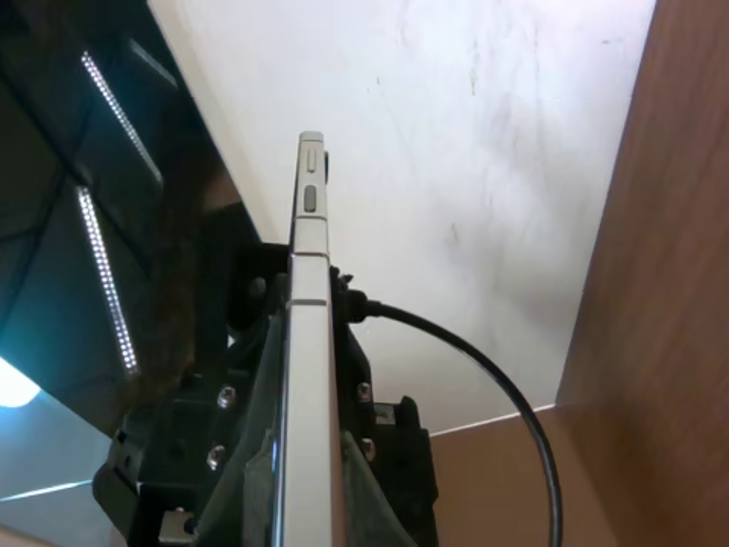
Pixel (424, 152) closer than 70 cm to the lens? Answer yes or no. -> yes
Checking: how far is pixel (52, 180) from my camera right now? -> Maybe 48.5 cm.
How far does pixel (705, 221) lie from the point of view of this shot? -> It's 43.0 cm away.
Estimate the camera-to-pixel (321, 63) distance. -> The depth is 40.9 cm.
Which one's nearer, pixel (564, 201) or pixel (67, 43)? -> Pixel (67, 43), I think.
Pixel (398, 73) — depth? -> 42.7 cm from the camera.
